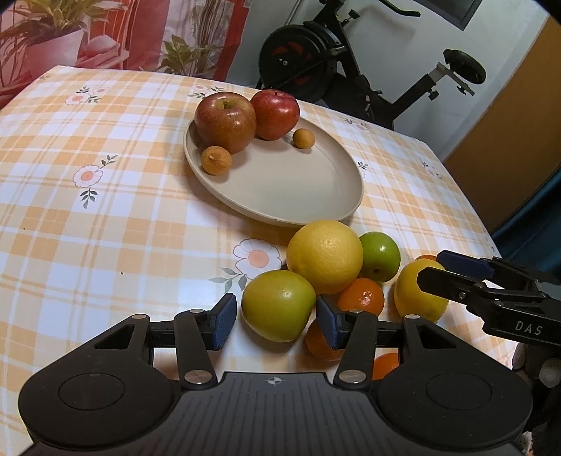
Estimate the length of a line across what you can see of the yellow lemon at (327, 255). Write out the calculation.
Real size ≈ 5.4 cm
Endpoints: (298, 230), (354, 279)
Apparent size = sqrt((354 - 298)^2 + (279 - 230)^2) = 74 px
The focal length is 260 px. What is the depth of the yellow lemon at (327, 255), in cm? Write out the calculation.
Distance from the camera = focal length * real size / apparent size = 260 * 5.4 / 74 = 19.0 cm
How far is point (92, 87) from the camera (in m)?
0.27
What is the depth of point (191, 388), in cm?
5.7
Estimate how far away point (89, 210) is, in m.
0.18
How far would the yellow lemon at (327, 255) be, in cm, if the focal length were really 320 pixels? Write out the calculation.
Distance from the camera = focal length * real size / apparent size = 320 * 5.4 / 74 = 23.4 cm
